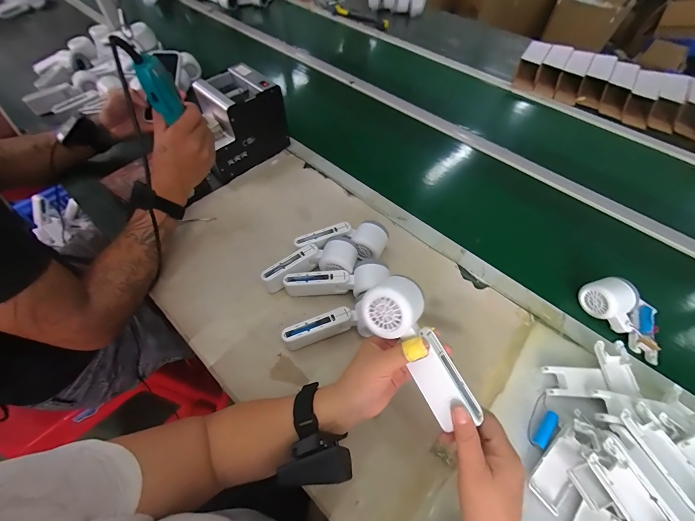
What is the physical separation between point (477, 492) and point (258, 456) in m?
0.21

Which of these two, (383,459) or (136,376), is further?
(136,376)

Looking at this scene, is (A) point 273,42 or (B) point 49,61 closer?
(B) point 49,61

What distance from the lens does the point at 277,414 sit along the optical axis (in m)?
0.33

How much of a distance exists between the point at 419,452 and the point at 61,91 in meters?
0.99

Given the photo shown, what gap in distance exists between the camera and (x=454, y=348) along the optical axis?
458 millimetres

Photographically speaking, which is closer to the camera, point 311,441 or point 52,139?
point 311,441

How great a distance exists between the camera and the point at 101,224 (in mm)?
665

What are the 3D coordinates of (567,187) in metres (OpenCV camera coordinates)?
(0.574, -0.190, 0.773)

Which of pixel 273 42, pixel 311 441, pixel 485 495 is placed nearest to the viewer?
pixel 485 495

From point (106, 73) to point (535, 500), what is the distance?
111.8 centimetres

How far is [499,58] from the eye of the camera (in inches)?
65.94

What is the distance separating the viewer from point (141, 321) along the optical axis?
0.60m

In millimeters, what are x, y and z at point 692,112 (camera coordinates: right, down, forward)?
(872, -375, 747)

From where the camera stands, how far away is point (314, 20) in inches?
52.86

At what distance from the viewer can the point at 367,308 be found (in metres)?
0.32

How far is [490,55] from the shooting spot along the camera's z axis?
1.69 m

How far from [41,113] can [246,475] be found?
2.902 ft

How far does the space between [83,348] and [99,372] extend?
0.522 ft

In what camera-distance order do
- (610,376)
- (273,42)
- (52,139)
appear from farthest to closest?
(273,42)
(52,139)
(610,376)

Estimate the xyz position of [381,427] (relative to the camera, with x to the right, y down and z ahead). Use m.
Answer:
(0.044, 0.219, 0.387)

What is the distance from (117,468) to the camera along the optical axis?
0.25m

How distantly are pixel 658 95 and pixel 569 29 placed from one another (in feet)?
4.76
